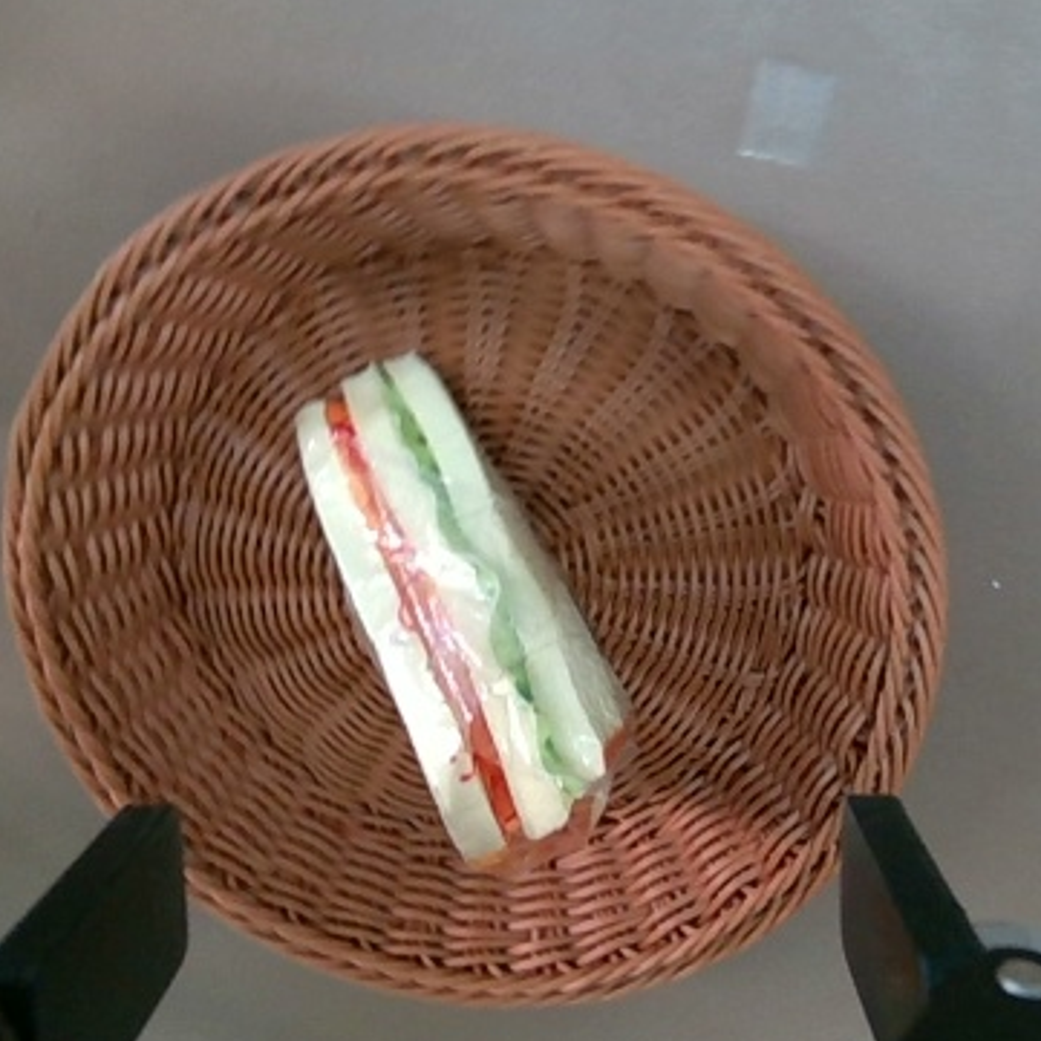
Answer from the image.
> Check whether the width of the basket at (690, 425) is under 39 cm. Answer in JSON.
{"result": true}
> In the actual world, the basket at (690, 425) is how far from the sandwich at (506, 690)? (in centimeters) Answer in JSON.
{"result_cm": 11.7}
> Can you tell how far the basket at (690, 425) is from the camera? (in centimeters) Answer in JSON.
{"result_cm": 37.0}
